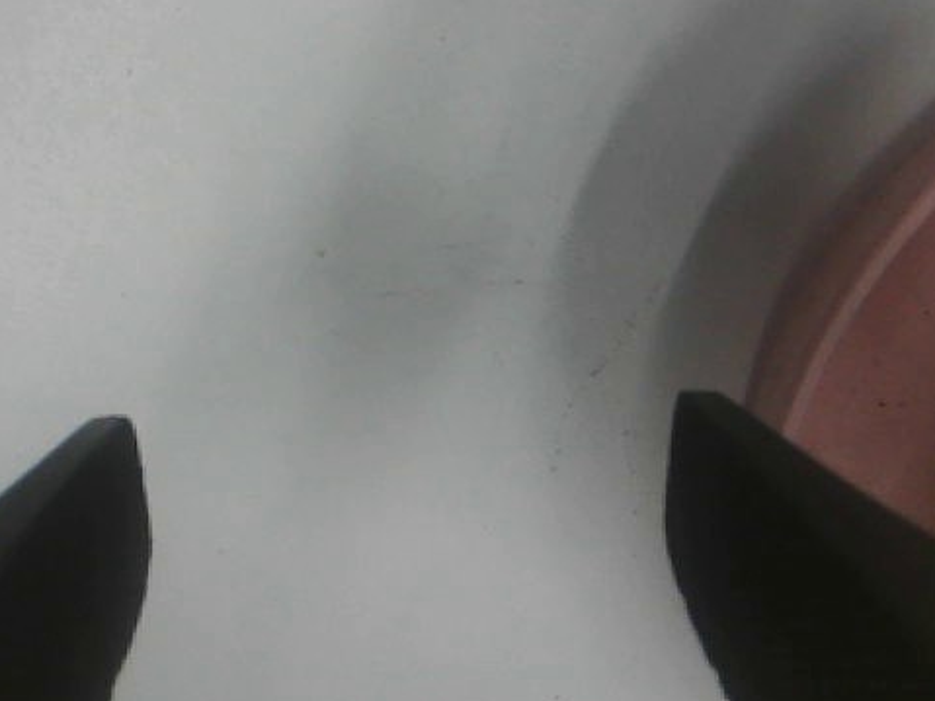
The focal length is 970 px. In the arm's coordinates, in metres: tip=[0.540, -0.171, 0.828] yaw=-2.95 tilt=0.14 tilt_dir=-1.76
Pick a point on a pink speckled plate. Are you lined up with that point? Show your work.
Pink speckled plate: pixel (883, 366)
Spot straight below the gripper: (385, 352)
Gap right in the picture ~ 0.089 m
Gap up in the picture ~ -0.001 m
Picture right, in the arm's axes = (cos(yaw), sin(yaw)) = (cos(-2.95), sin(-2.95)) = (-0.982, -0.190)
Picture up, in the arm's axes = (-sin(yaw), cos(yaw)) = (0.190, -0.982)
Move = gap right * picture right + gap up * picture up = 0.089 * (-0.982, -0.190) + (-0.001) * (0.190, -0.982) = (-0.088, -0.016) m
Target = tip + move = (0.540, -0.171) + (-0.088, -0.016) = (0.452, -0.187) m
Length of the move = sqrt((-0.088)**2 + (-0.016)**2) = 0.089 m
Lined up (within 0.02 m)? 0.089 >= 0.02, so no
